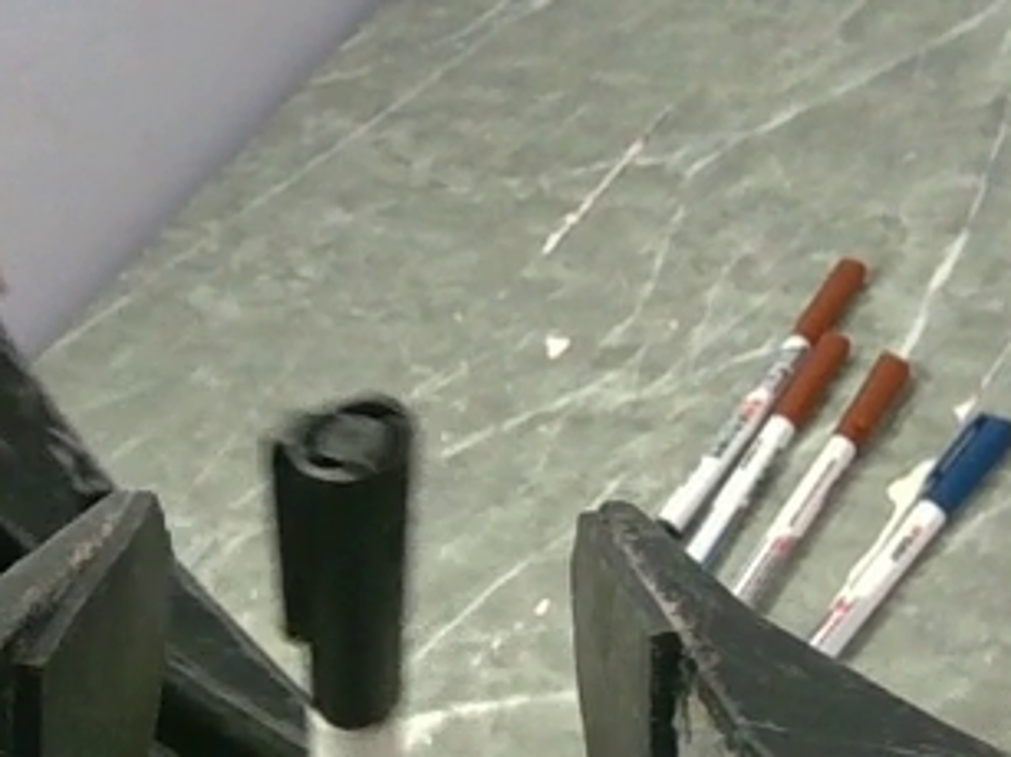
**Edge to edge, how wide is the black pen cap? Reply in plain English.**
Best guess: 1.2 cm.

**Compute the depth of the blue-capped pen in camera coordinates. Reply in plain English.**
Around 47.5 cm.

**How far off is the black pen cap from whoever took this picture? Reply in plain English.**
13.1 cm.

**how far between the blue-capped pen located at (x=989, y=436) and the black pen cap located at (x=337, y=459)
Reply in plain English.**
Roughly 39.7 cm in a straight line.

